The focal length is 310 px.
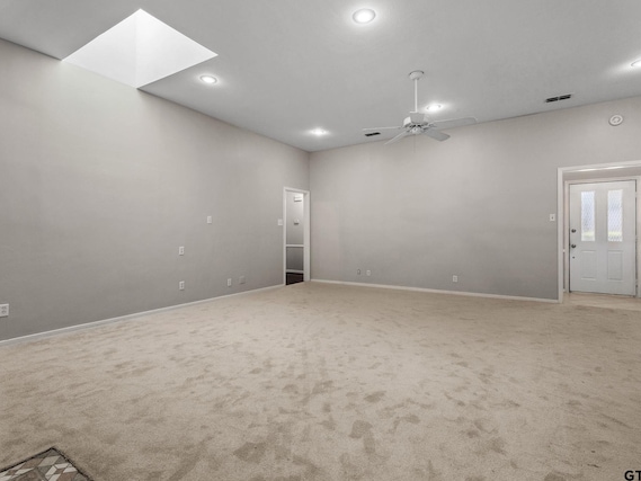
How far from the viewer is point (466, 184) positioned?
575 centimetres

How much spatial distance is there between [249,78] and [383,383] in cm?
382

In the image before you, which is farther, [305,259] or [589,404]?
[305,259]

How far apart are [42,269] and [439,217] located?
6.02m

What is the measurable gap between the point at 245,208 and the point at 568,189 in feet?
20.7

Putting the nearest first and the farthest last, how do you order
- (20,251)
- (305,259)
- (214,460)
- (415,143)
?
(214,460), (20,251), (415,143), (305,259)

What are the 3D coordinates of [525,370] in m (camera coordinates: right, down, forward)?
(1.70, 1.08, 2.57)

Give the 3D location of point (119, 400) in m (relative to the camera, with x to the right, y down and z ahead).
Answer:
(-1.36, 1.08, 2.10)

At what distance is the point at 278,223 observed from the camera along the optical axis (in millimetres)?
6694

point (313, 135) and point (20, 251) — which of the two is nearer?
point (20, 251)

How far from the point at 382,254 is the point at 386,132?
97.3 inches

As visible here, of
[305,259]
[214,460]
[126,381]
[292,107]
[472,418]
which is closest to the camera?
[214,460]

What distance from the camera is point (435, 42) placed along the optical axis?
10.6ft

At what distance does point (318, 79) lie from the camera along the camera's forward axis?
3998 mm

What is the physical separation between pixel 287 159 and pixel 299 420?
19.3ft

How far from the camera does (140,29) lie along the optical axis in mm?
3742

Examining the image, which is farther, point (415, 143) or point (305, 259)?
point (305, 259)

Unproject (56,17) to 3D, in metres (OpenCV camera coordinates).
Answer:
(-2.42, -2.05, 2.84)

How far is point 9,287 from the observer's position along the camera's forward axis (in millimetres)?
3170

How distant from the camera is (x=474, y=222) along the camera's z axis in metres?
5.68

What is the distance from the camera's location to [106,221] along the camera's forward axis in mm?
3927

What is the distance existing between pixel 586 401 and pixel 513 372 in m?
0.51

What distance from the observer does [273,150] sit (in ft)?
21.5
